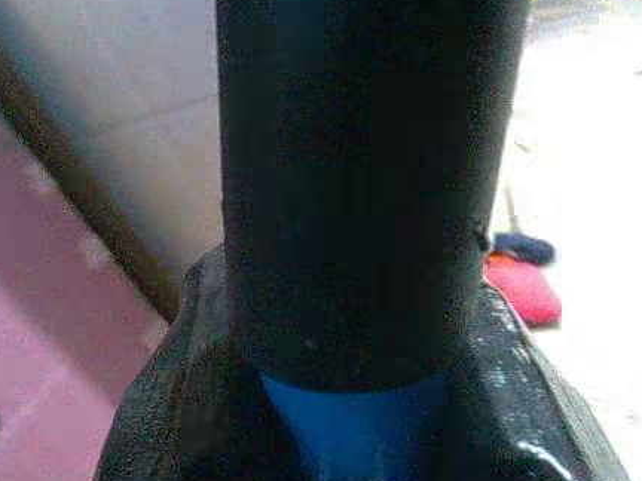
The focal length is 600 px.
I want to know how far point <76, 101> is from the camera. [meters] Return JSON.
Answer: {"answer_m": 0.728}
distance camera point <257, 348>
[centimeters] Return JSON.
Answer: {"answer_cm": 6.1}
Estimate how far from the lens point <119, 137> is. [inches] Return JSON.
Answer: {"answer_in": 29.2}
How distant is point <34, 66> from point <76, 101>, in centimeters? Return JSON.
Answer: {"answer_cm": 6.1}
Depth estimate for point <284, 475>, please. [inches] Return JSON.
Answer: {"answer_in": 2.6}
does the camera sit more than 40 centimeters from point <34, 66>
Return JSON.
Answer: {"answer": true}
